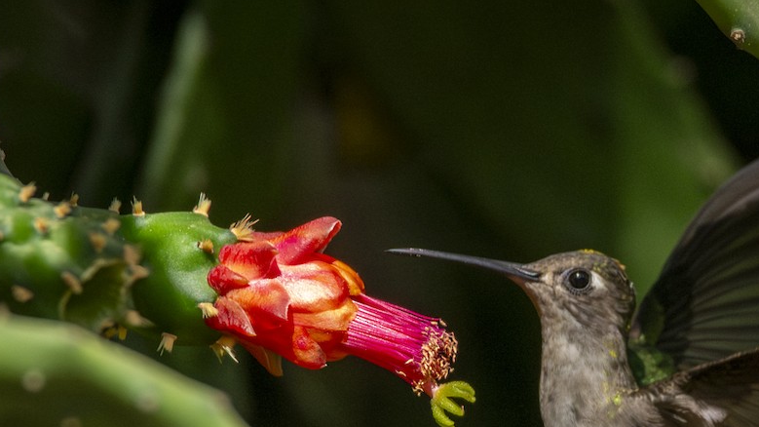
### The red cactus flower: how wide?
0.026 m

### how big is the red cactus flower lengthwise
0.044 m

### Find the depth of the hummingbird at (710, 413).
0.366 m

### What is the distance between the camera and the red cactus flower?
0.318 m

